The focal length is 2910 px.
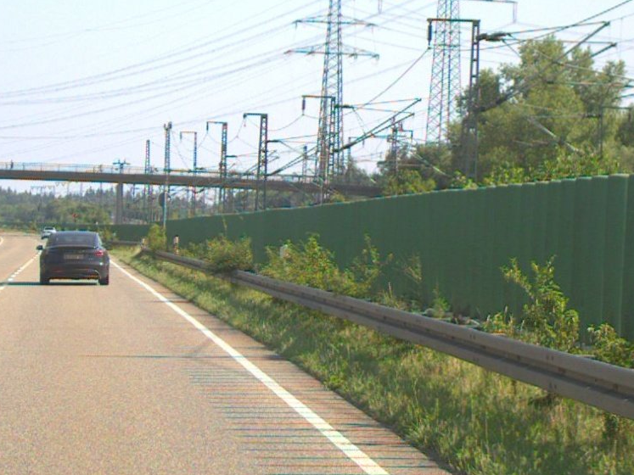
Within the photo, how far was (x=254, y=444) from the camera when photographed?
2030 centimetres

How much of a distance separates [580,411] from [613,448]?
2837 millimetres

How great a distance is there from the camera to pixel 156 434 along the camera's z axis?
69.6ft

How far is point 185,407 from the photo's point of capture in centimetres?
2469

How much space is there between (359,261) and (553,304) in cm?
1807

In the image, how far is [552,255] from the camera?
23.9 metres

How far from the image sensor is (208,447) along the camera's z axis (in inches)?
783

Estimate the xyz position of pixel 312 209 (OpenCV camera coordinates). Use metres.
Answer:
(-0.07, -0.49, 51.37)

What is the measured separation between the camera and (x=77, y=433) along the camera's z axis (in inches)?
832

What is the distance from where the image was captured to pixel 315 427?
22.4 metres

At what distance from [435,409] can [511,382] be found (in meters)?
2.61

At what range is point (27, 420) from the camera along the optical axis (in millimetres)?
22416

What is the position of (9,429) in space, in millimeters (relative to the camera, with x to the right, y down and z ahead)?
(-2258, 1405, 21307)

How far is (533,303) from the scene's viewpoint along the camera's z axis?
24.6 metres

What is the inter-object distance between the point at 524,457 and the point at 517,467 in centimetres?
42

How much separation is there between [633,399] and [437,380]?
26.4ft

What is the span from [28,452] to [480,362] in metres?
8.93

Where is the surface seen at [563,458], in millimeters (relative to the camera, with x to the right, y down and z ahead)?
(1440, 1284, 17141)
